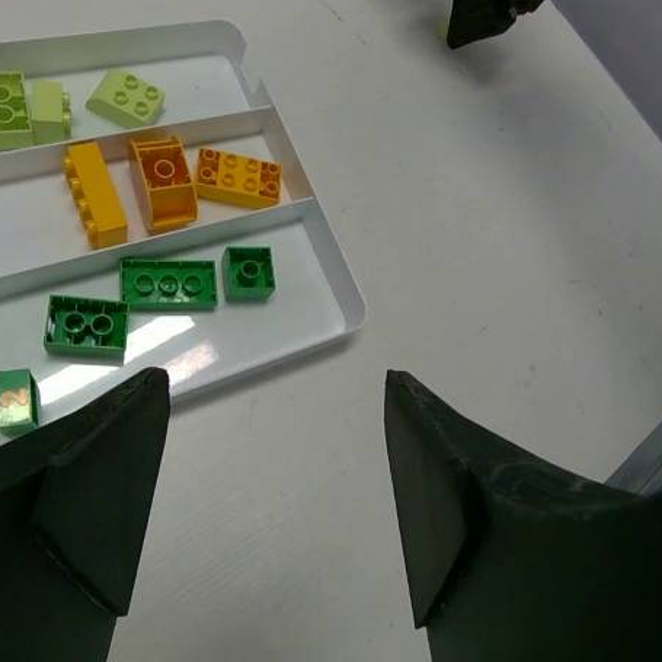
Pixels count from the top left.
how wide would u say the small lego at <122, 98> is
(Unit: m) 0.046 m.
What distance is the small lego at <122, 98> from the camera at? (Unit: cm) 40.7 cm.
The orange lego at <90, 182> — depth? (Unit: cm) 36.7 cm.
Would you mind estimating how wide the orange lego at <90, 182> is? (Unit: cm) 2.6 cm.
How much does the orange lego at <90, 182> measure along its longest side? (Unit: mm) 70 mm.
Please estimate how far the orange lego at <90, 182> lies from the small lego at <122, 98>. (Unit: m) 0.081 m.
